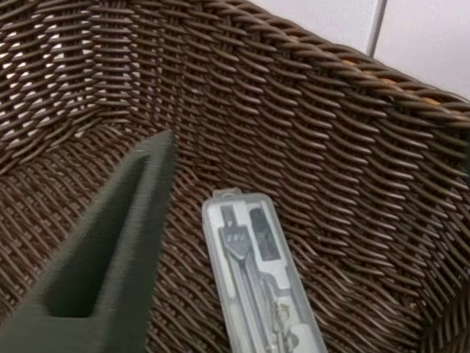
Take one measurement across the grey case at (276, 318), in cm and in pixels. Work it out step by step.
True size ≈ 3.6 cm
Edges: (227, 330), (312, 311)
Size in pixels = √((312 − 227)² + (330 − 311)²) = 87 px
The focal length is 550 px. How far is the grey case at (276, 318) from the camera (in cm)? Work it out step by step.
Distance = focal length × true size / size in pixels = 550 × 3.6 / 87 = 22.8 cm
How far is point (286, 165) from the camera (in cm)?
27.8
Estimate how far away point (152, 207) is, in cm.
10.1
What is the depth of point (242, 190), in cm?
30.5
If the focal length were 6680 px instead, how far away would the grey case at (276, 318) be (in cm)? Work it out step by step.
Distance = focal length × true size / size in pixels = 6680 × 3.6 / 87 = 276.4 cm
